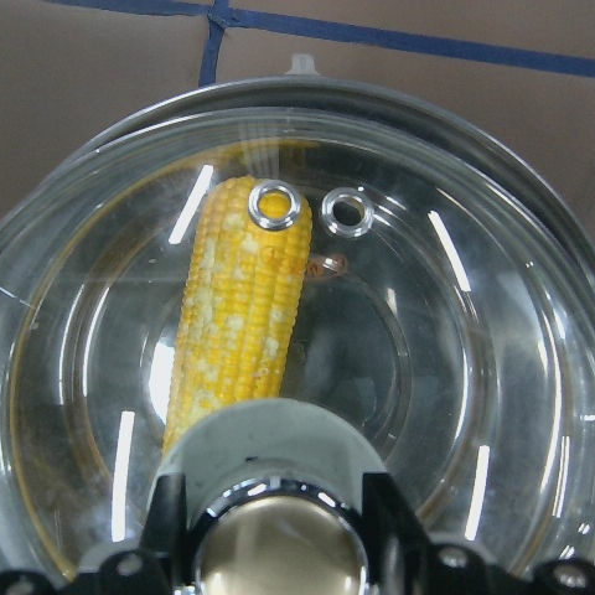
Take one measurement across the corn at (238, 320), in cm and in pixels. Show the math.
Physical size ≈ 4.8 cm
Edges: (181, 309), (293, 332)
Size in pixels = √((293 − 181)² + (332 − 309)²) = 114 px
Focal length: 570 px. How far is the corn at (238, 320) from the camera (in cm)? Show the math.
Depth = focal length × physical size ÷ size in pixels = 570 × 4.8 ÷ 114 = 24.0 cm
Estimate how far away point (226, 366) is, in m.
0.232
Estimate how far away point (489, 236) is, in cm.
21.3
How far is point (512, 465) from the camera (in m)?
0.236
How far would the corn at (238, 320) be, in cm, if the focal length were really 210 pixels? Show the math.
Depth = focal length × physical size ÷ size in pixels = 210 × 4.8 ÷ 114 = 8.8 cm
